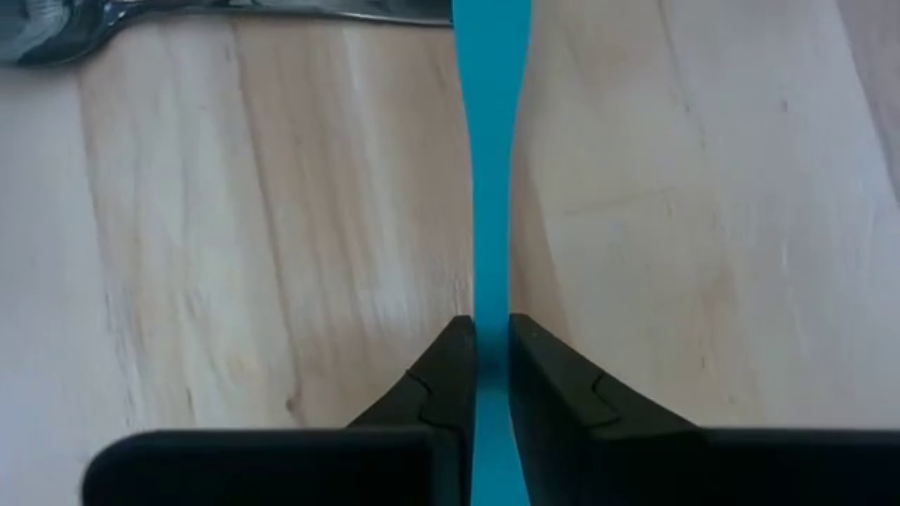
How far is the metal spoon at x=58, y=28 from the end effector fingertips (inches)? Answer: That's about 6.0 inches.
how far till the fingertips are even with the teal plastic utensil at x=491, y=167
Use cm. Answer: The teal plastic utensil at x=491, y=167: 1.3 centimetres.
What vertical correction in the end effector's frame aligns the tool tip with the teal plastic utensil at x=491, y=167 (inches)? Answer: Move the gripper 1.5 inches up.
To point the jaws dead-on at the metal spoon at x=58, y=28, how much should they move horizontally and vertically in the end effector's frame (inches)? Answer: It's 4.9 inches left and 2.9 inches up in the gripper's frame.
